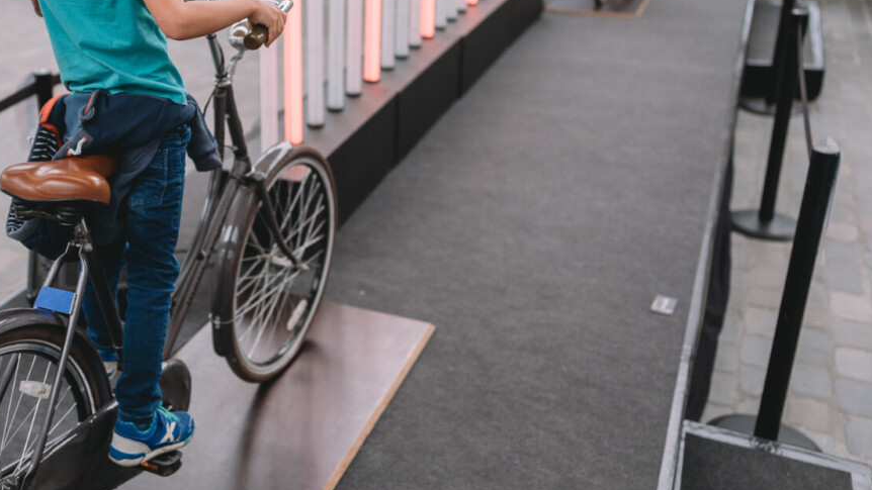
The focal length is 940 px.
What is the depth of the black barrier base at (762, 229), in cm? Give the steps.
Edge pixels: (730, 220), (795, 230)
Real size ≈ 31.7 cm
Size in pixels = √((795 − 730)² + (230 − 220)²) = 66 px
Distance from the camera = focal length × real size ÷ size in pixels = 940 × 31.7 ÷ 66 = 451.5 cm
